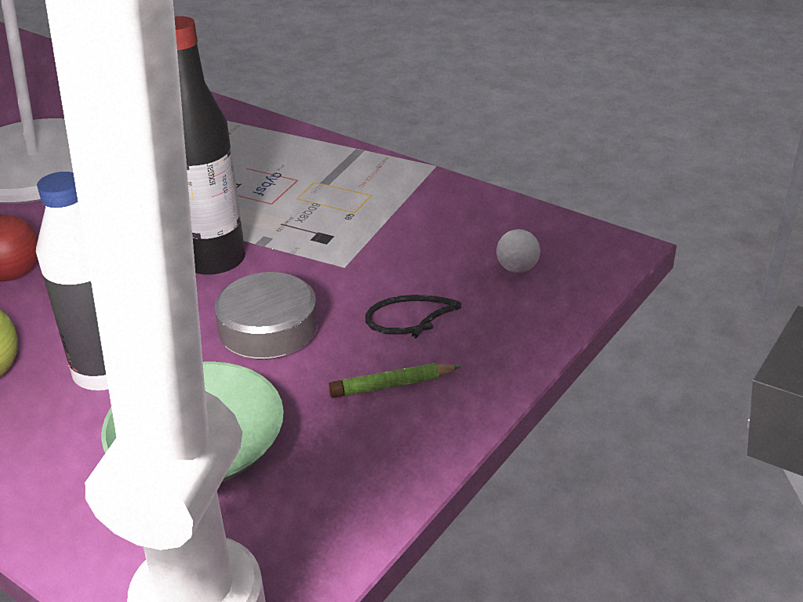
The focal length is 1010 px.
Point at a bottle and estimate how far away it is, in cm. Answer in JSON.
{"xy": [207, 164], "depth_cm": 87.1}
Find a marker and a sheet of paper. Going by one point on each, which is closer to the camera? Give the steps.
Marker: at (388, 379), depth ~ 79.8 cm
Sheet of paper: at (315, 192), depth ~ 105.3 cm
Comparison: 79.8 < 105.3
Answer: marker
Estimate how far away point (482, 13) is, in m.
3.50
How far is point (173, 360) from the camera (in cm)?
48.2
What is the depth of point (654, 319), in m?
2.11
